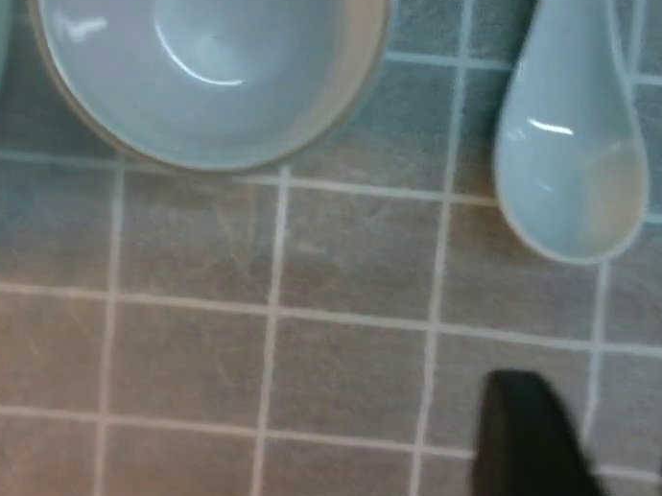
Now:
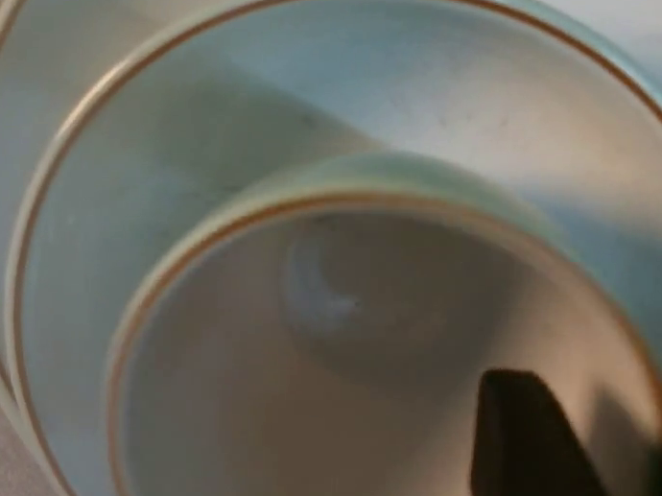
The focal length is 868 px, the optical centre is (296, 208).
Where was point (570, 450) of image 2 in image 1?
on the gripper
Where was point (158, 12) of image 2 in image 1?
out of view
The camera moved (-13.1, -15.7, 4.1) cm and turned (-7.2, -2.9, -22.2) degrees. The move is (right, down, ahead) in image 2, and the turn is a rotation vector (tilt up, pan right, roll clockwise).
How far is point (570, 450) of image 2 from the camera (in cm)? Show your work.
In image 1: it moves with the camera, so can't triangulate
Estimated depth: about 9.1 cm
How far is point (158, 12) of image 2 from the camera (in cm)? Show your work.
In image 1: out of view, so can't triangulate
Estimated depth: about 17.9 cm
